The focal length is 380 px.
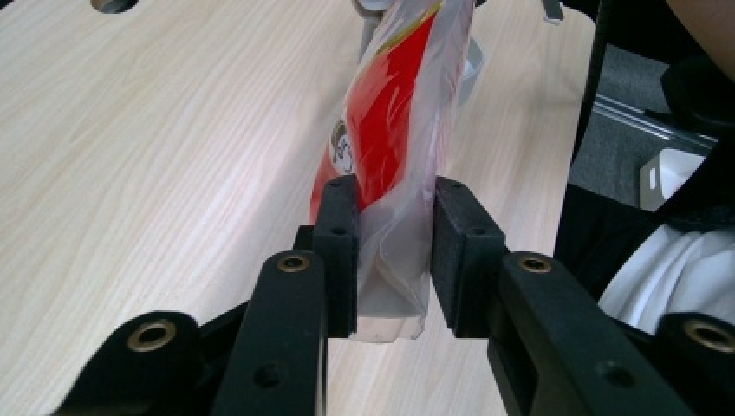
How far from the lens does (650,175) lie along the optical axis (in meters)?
1.07

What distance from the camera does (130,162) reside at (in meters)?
0.33

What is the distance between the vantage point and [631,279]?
0.39 metres

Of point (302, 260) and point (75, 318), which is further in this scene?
point (75, 318)

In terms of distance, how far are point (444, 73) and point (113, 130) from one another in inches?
13.59

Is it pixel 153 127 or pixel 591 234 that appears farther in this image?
pixel 591 234

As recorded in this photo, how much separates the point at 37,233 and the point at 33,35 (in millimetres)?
225

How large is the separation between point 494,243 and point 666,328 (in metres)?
0.03

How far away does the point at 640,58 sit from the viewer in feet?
4.40

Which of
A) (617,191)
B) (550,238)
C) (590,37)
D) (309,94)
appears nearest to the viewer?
(550,238)

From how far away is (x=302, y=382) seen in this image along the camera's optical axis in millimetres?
51

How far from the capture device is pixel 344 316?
0.285ft

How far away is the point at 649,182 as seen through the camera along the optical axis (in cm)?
106.1

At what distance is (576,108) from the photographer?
0.40 meters

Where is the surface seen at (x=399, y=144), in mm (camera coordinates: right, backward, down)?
(9, -103, -17)

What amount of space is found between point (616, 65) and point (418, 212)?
5.167ft

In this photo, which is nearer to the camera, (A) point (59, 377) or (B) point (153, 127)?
(A) point (59, 377)

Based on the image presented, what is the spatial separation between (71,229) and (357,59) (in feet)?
1.00

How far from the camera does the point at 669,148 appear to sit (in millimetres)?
1074

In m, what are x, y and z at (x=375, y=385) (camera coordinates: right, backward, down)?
(0.006, -0.270, 0.128)

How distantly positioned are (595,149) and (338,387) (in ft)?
3.86

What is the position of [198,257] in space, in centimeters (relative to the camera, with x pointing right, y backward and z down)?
(-13.4, -29.7, 3.9)

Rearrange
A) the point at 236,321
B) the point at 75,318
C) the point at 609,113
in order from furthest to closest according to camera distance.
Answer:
the point at 609,113 → the point at 75,318 → the point at 236,321
